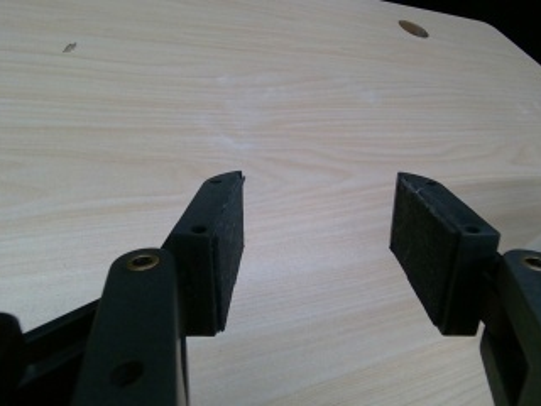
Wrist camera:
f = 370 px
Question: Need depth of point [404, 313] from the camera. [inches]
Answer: 8.4

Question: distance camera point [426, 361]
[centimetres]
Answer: 19.8

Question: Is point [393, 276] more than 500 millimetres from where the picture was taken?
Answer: no

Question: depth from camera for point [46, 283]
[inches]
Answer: 7.0

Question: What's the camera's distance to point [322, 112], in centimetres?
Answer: 32.4

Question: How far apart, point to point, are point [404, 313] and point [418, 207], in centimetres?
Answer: 14.4

